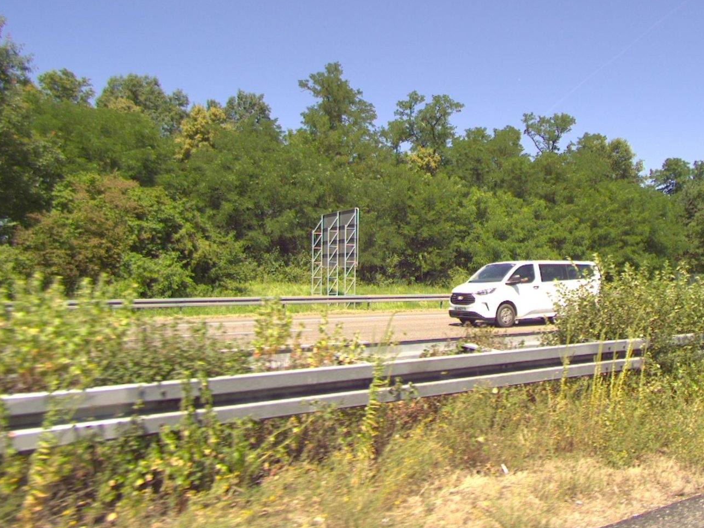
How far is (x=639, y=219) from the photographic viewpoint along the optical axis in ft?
139

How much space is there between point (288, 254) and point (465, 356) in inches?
1303

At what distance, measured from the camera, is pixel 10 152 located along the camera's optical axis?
75.0ft

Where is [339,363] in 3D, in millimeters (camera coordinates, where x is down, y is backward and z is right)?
(705, -3999, -87)

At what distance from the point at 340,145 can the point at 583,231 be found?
1033 inches

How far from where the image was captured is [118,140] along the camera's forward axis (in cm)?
3219

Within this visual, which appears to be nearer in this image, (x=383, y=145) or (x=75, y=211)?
(x=75, y=211)

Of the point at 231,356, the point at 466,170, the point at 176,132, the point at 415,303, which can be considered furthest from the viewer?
the point at 466,170

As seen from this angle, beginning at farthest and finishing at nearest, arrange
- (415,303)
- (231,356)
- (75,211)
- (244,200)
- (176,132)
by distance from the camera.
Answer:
(176,132), (244,200), (415,303), (75,211), (231,356)

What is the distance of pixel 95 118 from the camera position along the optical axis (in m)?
31.0

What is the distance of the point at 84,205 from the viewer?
2348 centimetres

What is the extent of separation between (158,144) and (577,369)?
34291mm

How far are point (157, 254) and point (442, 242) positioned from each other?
67.2 feet

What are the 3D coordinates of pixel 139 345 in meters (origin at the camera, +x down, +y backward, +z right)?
(0.50, -3.61, -1.36)

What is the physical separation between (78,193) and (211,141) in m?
20.0

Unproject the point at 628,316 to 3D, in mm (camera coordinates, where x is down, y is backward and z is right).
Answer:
(540, -5483, 2944)

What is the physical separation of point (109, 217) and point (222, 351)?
76.2ft

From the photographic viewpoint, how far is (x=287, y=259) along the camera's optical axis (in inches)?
1431

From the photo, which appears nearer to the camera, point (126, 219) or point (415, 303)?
point (126, 219)

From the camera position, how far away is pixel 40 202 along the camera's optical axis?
79.2ft

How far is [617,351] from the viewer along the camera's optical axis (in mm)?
5105

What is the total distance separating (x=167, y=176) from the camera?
33.4m

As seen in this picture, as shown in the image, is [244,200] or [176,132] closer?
[244,200]
